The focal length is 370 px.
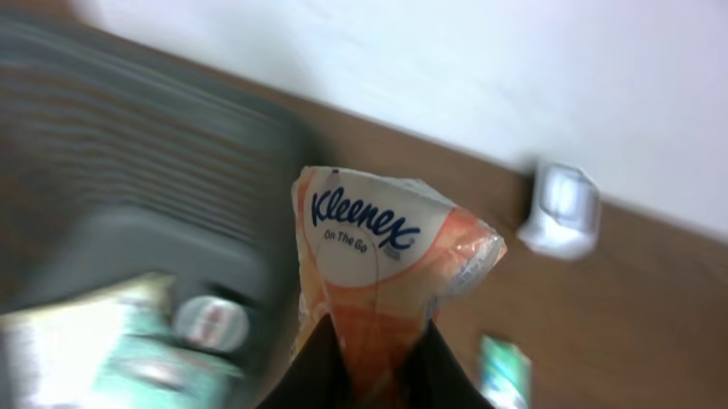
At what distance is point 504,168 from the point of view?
2.191ft

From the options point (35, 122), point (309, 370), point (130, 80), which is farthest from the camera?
point (130, 80)

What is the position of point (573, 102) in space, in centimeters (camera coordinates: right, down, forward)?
(28.5, -14.1, 50.6)

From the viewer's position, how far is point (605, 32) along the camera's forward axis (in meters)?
0.416

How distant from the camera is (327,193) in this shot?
8.7cm

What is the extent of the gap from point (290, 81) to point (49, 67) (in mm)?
305

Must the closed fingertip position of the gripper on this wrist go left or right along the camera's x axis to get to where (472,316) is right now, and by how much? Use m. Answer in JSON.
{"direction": "right", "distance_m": 0.154}

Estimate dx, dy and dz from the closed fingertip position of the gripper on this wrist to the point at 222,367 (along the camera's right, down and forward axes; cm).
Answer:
(-14.8, 13.4, 28.2)

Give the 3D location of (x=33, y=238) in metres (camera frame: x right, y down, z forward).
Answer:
(-0.323, 0.032, 0.354)

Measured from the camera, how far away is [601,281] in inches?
24.07

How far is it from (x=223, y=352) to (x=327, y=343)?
0.372m

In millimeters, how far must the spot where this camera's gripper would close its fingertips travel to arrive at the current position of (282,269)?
391

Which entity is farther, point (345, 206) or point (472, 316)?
point (472, 316)

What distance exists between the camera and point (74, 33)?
51.3cm

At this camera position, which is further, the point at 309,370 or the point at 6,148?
the point at 6,148

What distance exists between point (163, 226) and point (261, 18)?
0.299 metres

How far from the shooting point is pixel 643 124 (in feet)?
1.692

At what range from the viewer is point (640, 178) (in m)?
0.612

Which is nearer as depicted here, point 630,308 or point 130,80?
point 130,80

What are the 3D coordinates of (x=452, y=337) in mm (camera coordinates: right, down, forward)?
(118, 185, 512)

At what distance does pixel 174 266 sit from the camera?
43.7cm

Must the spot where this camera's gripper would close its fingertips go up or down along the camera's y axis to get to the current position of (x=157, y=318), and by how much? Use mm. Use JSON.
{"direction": "down", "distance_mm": 86}

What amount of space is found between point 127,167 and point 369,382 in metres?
0.478

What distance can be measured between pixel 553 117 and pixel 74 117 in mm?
628

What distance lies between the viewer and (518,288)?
0.570m

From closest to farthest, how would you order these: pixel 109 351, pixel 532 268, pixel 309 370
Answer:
pixel 309 370 → pixel 109 351 → pixel 532 268

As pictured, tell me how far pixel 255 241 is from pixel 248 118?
0.689 feet
